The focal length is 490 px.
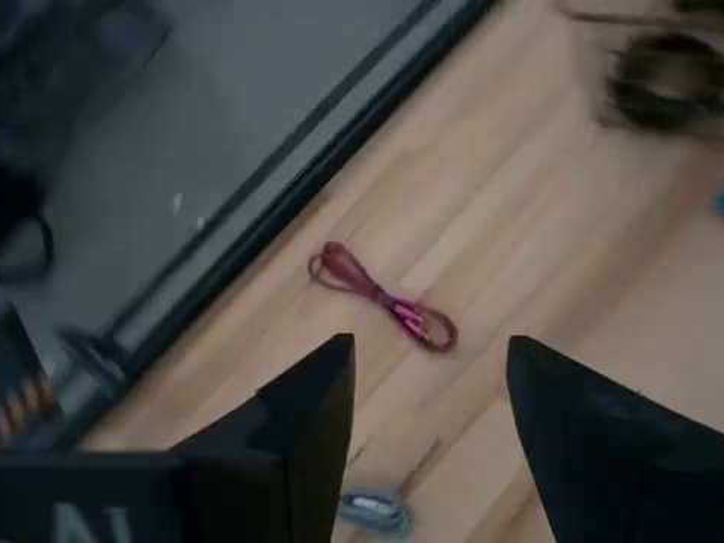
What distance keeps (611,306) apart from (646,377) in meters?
0.053

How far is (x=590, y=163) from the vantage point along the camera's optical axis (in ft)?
1.261

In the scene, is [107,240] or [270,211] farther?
[107,240]

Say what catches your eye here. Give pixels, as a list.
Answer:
- magenta cable [383,299]

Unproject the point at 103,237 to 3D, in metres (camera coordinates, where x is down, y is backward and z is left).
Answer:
(-0.136, -2.021, 1.034)

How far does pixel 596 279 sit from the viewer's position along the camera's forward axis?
34.3 centimetres

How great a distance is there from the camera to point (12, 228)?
218.1 centimetres

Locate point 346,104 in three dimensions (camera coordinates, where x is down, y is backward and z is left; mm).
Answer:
(-166, -491, 15)

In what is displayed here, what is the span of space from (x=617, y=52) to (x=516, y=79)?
0.294ft

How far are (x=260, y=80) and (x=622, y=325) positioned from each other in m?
2.032

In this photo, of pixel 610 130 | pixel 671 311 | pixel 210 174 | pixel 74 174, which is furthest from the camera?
pixel 74 174

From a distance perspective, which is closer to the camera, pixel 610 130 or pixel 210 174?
pixel 610 130

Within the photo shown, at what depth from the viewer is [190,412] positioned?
0.431 metres

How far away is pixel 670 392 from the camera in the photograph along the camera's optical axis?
297mm

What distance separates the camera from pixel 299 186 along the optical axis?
0.472 meters

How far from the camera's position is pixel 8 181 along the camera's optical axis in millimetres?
2154

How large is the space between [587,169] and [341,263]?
0.719 ft

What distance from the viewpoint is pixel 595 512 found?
69 mm
